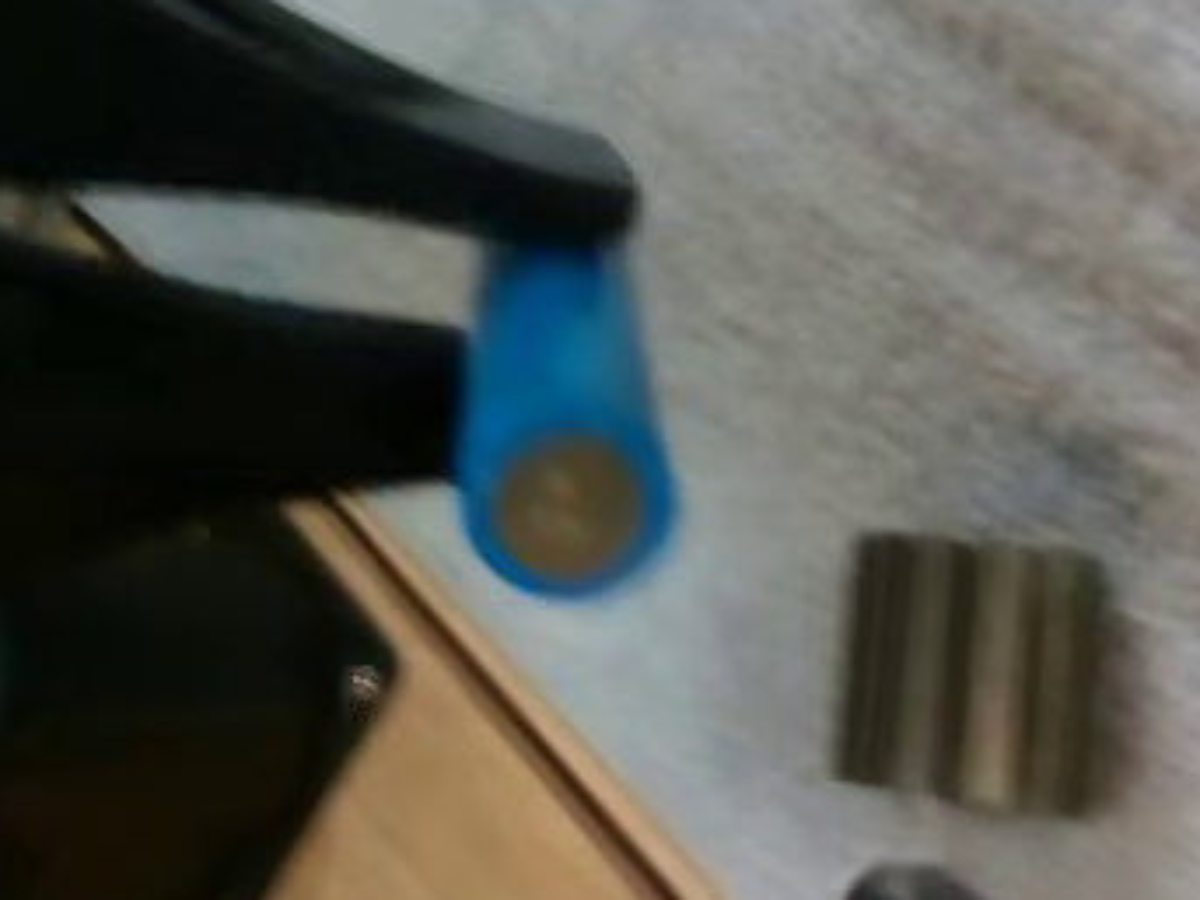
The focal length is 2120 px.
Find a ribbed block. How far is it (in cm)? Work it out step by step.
Location: (967, 667)
Edges: (845, 664), (1117, 687)
Size in the image = √((1117 - 845)² + (687 - 664)²) = 273 px
Actual size ≈ 4.3 cm
Depth = focal length × actual size / size in the image = 2120 × 4.3 / 273 = 33.4 cm
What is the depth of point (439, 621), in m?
0.470
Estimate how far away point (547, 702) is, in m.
0.440
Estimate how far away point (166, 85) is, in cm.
19.4
